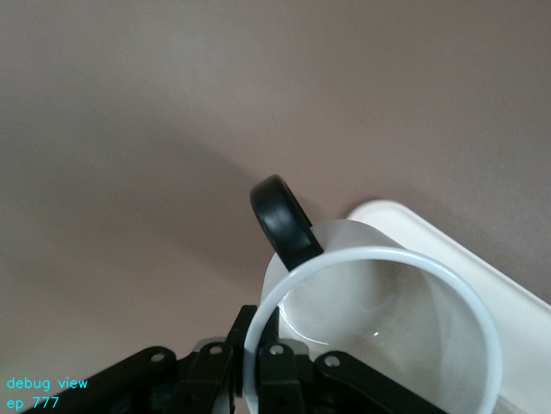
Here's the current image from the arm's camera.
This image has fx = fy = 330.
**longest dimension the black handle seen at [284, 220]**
0.035 m

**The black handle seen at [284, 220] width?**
0.017 m

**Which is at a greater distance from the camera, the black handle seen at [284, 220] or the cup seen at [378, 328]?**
the cup

